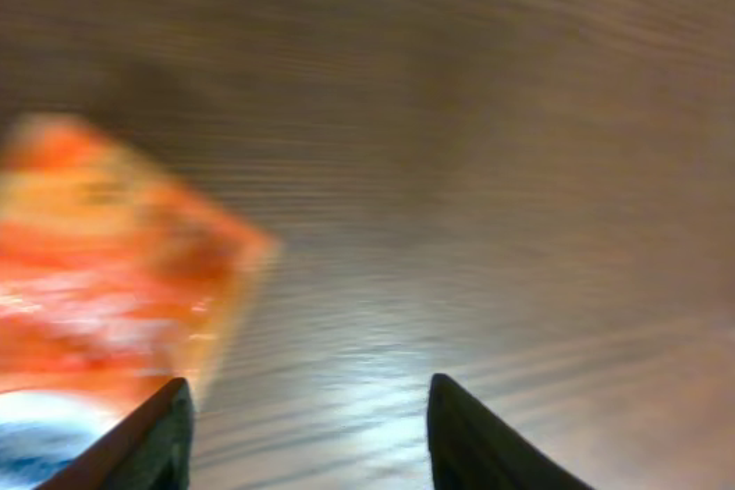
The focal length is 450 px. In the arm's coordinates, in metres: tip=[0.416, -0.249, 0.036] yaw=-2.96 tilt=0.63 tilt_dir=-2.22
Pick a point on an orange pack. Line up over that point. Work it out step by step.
Orange pack: at (93, 279)
Spot straight below the gripper: (238, 346)
Error right in the image ~ -0.039 m
Error up in the image ~ 0.022 m
Image right, in the arm's axes = (cos(yaw), sin(yaw)) = (cos(-2.96), sin(-2.96)) = (-0.984, -0.181)
Image up, in the arm's axes = (-sin(yaw), cos(yaw)) = (0.181, -0.984)
Move = error right * image right + error up * image up = -0.039 * (-0.984, -0.181) + 0.022 * (0.181, -0.984) = (0.042, -0.015) m
New position = tip + move = (0.416, -0.249) + (0.042, -0.015) = (0.458, -0.264) m
Distance to move = sqrt(0.042**2 + (-0.015)**2) = 0.045 m
Lined up before moving (within 0.02 m)? 0.045 >= 0.02, so no
